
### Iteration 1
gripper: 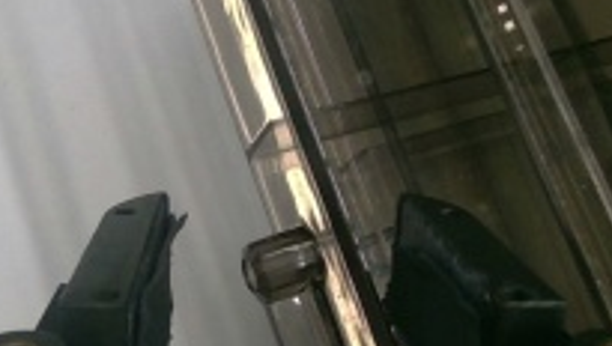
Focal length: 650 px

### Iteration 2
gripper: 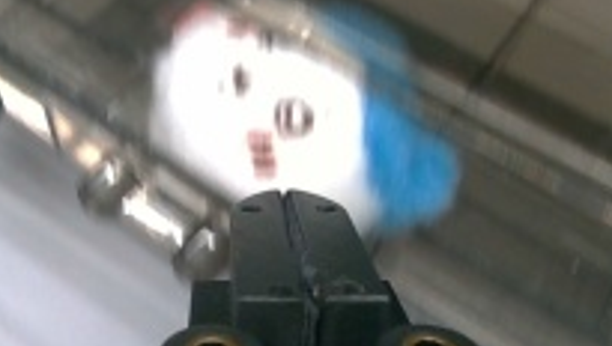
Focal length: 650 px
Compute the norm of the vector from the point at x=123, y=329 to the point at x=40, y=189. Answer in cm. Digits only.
6.2
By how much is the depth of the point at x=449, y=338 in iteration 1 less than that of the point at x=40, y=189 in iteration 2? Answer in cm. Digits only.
14.3
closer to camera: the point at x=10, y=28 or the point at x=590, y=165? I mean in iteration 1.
point at x=590, y=165
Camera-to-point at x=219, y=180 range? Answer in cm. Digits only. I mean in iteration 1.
19.8
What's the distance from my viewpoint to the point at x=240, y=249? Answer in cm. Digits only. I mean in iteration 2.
8.6
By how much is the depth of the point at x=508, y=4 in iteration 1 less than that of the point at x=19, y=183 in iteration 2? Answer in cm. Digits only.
10.9
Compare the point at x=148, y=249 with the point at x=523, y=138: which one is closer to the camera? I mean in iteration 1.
point at x=148, y=249
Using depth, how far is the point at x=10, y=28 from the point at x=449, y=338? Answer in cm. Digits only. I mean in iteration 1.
16.8
